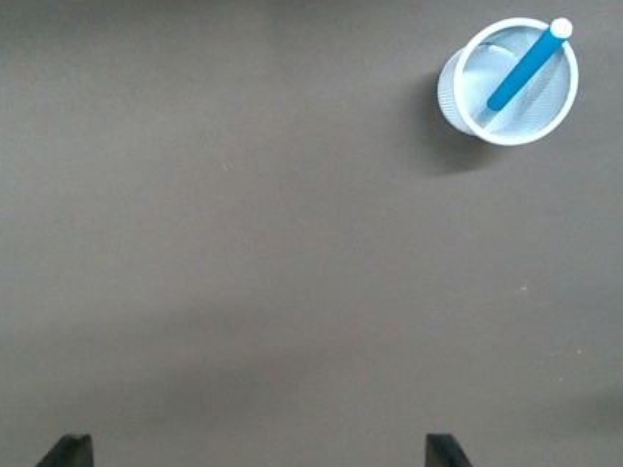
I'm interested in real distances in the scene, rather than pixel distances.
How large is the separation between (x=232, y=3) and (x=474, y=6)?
216mm

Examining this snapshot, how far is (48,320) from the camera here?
57.1cm

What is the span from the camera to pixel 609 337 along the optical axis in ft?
1.83

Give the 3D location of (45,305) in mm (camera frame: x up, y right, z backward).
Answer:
(-75, -275, -569)

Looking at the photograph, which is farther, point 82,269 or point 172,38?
point 82,269

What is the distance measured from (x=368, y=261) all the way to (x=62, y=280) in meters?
0.31

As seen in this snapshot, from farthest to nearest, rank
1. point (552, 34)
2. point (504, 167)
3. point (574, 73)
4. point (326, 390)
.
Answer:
point (326, 390)
point (504, 167)
point (574, 73)
point (552, 34)

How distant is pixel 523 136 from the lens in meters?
0.44

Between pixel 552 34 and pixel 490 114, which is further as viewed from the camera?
pixel 490 114

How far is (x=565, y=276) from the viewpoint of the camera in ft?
1.80

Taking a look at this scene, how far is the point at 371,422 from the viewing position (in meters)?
0.58

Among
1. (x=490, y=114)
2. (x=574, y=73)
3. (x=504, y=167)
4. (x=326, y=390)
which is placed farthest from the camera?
(x=326, y=390)

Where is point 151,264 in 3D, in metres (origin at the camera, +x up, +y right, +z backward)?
(-0.032, -0.161, -0.558)

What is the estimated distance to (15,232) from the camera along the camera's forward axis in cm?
55.6

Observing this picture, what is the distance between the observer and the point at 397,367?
1.869 ft

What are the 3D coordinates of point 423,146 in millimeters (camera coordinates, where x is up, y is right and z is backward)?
(80, 104, -533)

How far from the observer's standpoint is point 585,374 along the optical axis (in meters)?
0.56

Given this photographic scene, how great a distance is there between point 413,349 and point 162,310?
10.08 inches

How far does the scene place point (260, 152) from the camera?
0.54 meters

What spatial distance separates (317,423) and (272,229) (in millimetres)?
210

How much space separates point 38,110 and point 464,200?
417 mm

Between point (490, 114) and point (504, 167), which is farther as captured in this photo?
point (504, 167)

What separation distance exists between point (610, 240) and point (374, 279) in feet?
0.74
